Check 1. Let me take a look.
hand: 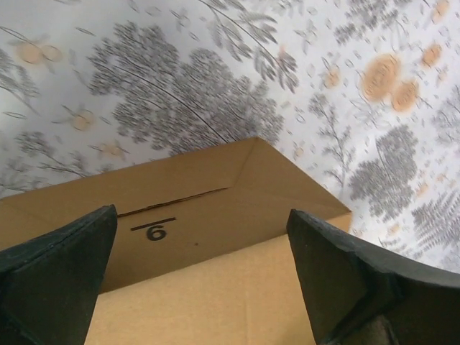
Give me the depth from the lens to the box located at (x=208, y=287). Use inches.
roughly 5.9 inches
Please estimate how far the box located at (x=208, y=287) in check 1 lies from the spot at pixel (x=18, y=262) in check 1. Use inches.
roughly 3.7 inches
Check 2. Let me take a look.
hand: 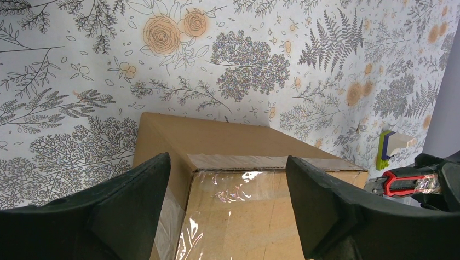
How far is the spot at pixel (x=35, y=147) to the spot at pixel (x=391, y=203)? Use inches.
roughly 11.2 inches
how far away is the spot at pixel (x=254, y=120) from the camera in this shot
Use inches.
roughly 13.8 inches
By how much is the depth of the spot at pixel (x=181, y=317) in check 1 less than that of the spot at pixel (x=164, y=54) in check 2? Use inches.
4.3 inches
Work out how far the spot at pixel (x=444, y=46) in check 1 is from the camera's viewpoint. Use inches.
roughly 11.4 inches
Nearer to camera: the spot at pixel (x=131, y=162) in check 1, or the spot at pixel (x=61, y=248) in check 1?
the spot at pixel (x=61, y=248) in check 1
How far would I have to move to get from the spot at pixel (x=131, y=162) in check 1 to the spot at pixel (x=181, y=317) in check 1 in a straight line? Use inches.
roughly 4.6 inches
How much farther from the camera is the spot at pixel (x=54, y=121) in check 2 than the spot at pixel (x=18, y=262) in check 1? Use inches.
6.1 inches
